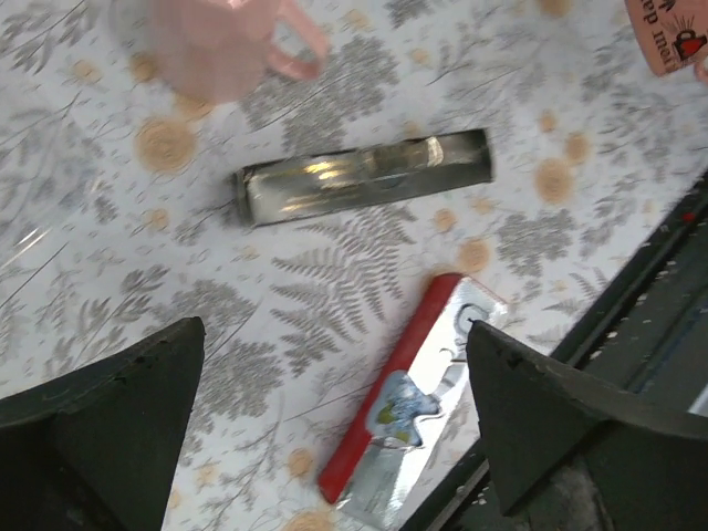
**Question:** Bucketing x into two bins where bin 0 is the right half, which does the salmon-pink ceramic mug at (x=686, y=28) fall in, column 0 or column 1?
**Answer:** column 0

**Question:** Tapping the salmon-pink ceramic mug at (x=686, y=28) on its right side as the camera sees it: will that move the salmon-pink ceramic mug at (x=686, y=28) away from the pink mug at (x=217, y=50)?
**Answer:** no

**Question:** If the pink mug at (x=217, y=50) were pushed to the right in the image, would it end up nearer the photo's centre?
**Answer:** yes

